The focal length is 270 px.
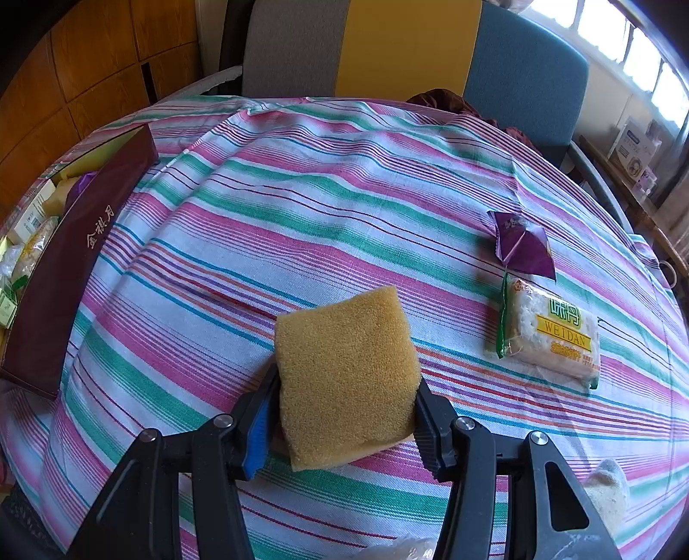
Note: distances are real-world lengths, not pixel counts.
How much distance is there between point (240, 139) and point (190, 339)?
23.4 centimetres

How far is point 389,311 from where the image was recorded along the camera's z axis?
0.107 m

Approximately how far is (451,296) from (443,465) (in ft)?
0.359

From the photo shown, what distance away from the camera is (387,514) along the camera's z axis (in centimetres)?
9.1

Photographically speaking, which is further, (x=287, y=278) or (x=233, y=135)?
(x=233, y=135)

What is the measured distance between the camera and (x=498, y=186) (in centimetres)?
21.7

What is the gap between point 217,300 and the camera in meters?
0.136

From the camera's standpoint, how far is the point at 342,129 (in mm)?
242

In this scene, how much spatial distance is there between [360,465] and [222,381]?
3.01 inches

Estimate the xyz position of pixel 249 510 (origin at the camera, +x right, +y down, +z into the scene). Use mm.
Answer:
(-42, 94, 86)

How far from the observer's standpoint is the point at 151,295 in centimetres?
13.1

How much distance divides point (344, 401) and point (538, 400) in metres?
0.125

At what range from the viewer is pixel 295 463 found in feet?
0.289

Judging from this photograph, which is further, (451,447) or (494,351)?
(494,351)

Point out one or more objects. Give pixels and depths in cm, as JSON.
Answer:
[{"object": "yellow sponge", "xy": [347, 371], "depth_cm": 9.6}, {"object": "WEIDAN cracker pack", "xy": [553, 334], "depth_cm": 12.4}, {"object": "striped tablecloth", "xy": [302, 224], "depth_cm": 16.9}, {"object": "purple packet", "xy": [523, 248], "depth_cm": 15.0}]

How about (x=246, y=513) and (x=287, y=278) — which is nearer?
(x=246, y=513)

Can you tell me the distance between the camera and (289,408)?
90 millimetres

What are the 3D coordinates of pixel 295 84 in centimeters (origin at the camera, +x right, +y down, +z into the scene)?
(-15.7, -71.0, 63.9)
